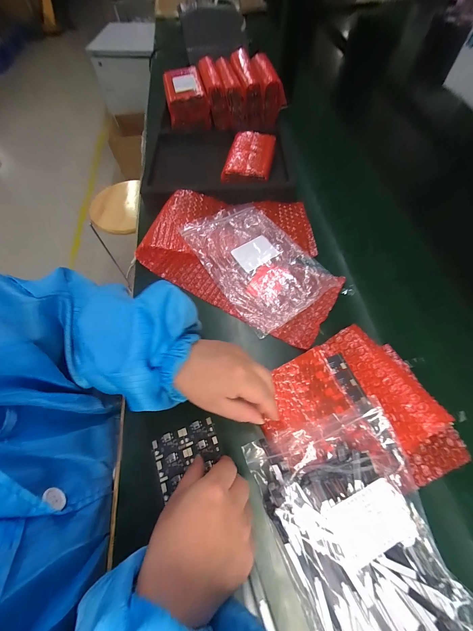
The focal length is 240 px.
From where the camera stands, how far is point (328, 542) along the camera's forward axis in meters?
0.230

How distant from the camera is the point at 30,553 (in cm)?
16.4

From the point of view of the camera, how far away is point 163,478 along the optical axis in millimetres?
271

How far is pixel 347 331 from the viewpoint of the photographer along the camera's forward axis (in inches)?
12.80

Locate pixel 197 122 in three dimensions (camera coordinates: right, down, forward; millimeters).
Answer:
(-94, -457, 578)

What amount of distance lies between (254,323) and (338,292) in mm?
138

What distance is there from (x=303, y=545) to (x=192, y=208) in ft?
1.597

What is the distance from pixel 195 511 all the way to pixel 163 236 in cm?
36.7

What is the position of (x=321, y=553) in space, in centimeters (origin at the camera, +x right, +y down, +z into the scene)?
(7.9, 22.3, 22.8)

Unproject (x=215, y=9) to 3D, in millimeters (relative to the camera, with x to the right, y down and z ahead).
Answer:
(-63, -898, 715)

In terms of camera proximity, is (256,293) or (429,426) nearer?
(429,426)

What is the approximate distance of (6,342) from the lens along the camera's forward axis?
0.184 m

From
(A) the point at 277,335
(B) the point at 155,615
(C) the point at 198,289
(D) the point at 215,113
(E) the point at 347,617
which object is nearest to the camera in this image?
(B) the point at 155,615

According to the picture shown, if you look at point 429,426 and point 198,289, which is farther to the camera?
point 198,289

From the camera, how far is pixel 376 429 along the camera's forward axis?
249 millimetres

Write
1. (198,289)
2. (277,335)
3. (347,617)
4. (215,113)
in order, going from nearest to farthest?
1. (347,617)
2. (277,335)
3. (198,289)
4. (215,113)

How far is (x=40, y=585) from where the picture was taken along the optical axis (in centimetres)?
16.1

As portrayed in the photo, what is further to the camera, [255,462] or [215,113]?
[215,113]

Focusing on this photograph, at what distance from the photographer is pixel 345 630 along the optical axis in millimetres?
208

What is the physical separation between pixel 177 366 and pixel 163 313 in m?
0.049

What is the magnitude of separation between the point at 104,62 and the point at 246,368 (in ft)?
7.628

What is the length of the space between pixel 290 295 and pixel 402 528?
28.4cm

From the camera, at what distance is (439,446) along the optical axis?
272 millimetres
